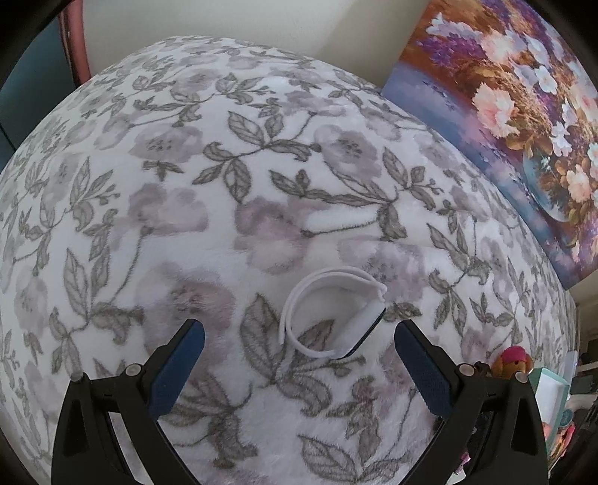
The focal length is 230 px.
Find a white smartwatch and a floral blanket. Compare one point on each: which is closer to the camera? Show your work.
White smartwatch: at (350, 278), depth ≈ 13.2 cm
Floral blanket: at (208, 172), depth ≈ 15.6 cm
Depths: 13.2 < 15.6
Closer: white smartwatch
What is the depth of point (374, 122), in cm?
22.1
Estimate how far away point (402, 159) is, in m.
0.21
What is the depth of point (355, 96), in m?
0.24
